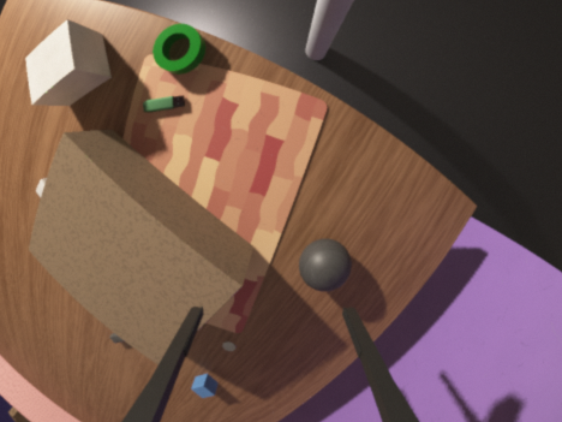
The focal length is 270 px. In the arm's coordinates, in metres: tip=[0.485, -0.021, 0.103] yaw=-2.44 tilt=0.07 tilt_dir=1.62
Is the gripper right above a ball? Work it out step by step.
Ball: at (324, 265)
Where the gripper would land: (279, 224)
Offset right in the picture ~ 0.045 m
Offset up in the picture ~ -0.023 m
Picture right, in the arm's axes = (cos(yaw), sin(yaw)) = (cos(-2.44), sin(-2.44)) = (-0.764, -0.645)
Picture up, in the arm's axes = (-sin(yaw), cos(yaw)) = (0.645, -0.764)
Move = offset right * picture right + offset up * picture up = 0.045 * (-0.764, -0.645) + (-0.023) * (0.645, -0.764) = (-0.049, -0.011) m
Target = tip + move = (0.485, -0.021) + (-0.049, -0.011) = (0.436, -0.032) m
Length of the move = sqrt((-0.049)**2 + (-0.011)**2) = 0.050 m
Lined up (within 0.02 m)? 0.050 >= 0.02, so no
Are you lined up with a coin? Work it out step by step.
Coin: at (228, 345)
Where the gripper would land: (279, 224)
Offset right in the picture ~ -0.071 m
Offset up in the picture ~ -0.191 m
Picture right, in the arm's axes = (cos(yaw), sin(yaw)) = (cos(-2.44), sin(-2.44)) = (-0.764, -0.645)
Picture up, in the arm's axes = (-sin(yaw), cos(yaw)) = (0.645, -0.764)
Move = offset right * picture right + offset up * picture up = -0.071 * (-0.764, -0.645) + (-0.191) * (0.645, -0.764) = (-0.069, 0.192) m
Target = tip + move = (0.485, -0.021) + (-0.069, 0.192) = (0.416, 0.171) m
Length of the move = sqrt((-0.069)**2 + 0.192**2) = 0.204 m
Lined up (within 0.02 m)? 0.204 >= 0.02, so no
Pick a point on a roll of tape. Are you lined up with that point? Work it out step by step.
Roll of tape: at (167, 43)
Where the gripper would land: (279, 224)
Offset right in the picture ~ -0.119 m
Offset up in the picture ~ 0.203 m
Picture right, in the arm's axes = (cos(yaw), sin(yaw)) = (cos(-2.44), sin(-2.44)) = (-0.764, -0.645)
Picture up, in the arm's axes = (-sin(yaw), cos(yaw)) = (0.645, -0.764)
Move = offset right * picture right + offset up * picture up = -0.119 * (-0.764, -0.645) + 0.203 * (0.645, -0.764) = (0.222, -0.078) m
Target = tip + move = (0.485, -0.021) + (0.222, -0.078) = (0.707, -0.099) m
Length of the move = sqrt(0.222**2 + (-0.078)**2) = 0.235 m
Lined up (within 0.02 m)? 0.235 >= 0.02, so no
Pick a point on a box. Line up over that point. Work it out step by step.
Box: at (132, 242)
Where the gripper would land: (279, 224)
Offset right in the picture ~ -0.129 m
Offset up in the picture ~ 0.010 m (measured in the arm's xy plane; from this camera angle, the point appears below the landing spot)
Picture right, in the arm's axes = (cos(yaw), sin(yaw)) = (cos(-2.44), sin(-2.44)) = (-0.764, -0.645)
Picture up, in the arm's axes = (-sin(yaw), cos(yaw)) = (0.645, -0.764)
Move = offset right * picture right + offset up * picture up = -0.129 * (-0.764, -0.645) + 0.010 * (0.645, -0.764) = (0.105, 0.076) m
Target = tip + move = (0.485, -0.021) + (0.105, 0.076) = (0.590, 0.055) m
Length of the move = sqrt(0.105**2 + 0.076**2) = 0.130 m
Lined up already (within 0.02 m)? 0.130 >= 0.02, so no
